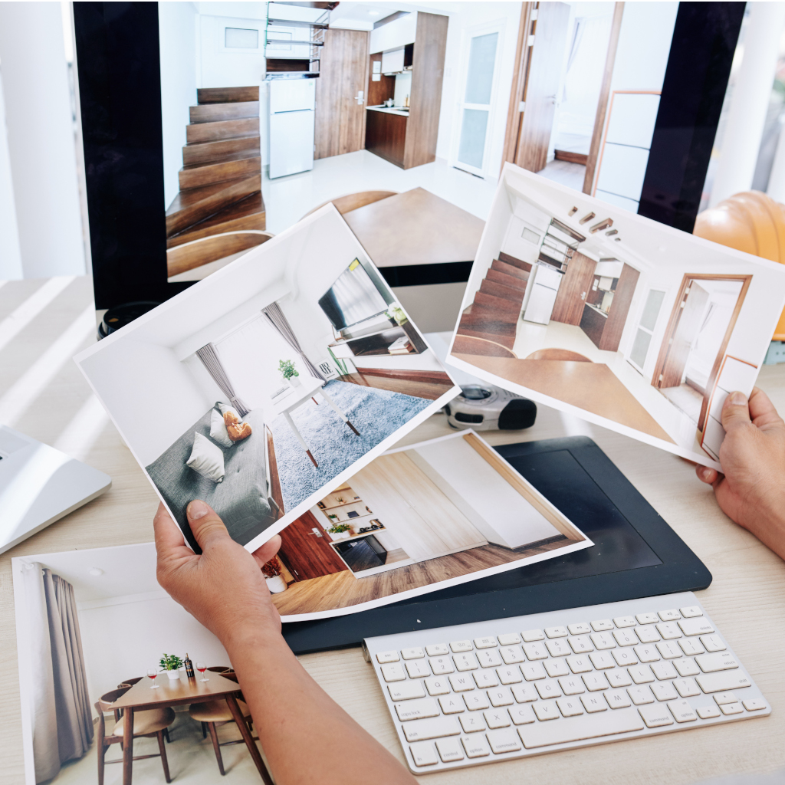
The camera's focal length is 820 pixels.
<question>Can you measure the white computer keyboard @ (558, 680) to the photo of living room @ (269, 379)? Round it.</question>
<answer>34 cm</answer>
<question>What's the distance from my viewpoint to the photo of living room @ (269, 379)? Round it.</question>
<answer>72 cm</answer>
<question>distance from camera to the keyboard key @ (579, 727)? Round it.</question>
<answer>58 cm</answer>
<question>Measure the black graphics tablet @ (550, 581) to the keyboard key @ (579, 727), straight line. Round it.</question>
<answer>14 cm</answer>
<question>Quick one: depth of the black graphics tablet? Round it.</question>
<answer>70 cm</answer>
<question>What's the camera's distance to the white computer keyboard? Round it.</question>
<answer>61 cm</answer>
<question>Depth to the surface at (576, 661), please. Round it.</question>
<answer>63 cm</answer>
